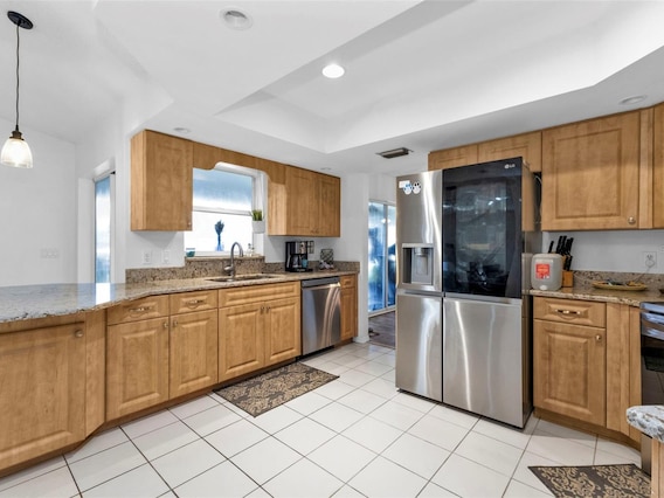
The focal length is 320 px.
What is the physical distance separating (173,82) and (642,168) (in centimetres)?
322

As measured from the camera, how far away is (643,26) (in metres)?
1.71

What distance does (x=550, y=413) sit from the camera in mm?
2445

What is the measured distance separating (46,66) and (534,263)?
398 centimetres

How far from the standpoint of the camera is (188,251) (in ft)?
11.2

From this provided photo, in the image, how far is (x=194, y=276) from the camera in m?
3.33

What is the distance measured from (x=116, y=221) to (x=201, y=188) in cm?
95

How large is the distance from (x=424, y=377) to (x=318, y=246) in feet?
8.00

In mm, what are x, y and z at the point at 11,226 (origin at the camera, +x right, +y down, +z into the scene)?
(-3615, -255, 3594)

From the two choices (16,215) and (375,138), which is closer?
(375,138)

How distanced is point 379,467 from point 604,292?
199 centimetres

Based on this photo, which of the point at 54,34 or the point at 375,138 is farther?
the point at 375,138

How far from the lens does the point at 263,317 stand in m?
3.19

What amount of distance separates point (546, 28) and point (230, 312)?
309cm

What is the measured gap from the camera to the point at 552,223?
2661mm

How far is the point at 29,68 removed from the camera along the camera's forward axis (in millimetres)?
2415

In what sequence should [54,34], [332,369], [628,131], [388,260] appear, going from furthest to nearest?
[388,260] > [332,369] > [628,131] > [54,34]

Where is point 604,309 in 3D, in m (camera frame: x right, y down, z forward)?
(1.82, 0.40, 2.19)

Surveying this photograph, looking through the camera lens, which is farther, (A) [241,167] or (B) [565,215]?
(A) [241,167]

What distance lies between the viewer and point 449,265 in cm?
265

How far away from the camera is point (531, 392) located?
2.49 meters

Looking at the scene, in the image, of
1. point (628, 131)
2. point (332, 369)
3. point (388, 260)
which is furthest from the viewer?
point (388, 260)

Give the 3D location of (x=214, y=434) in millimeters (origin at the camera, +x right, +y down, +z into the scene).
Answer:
(-811, 1277, 2220)
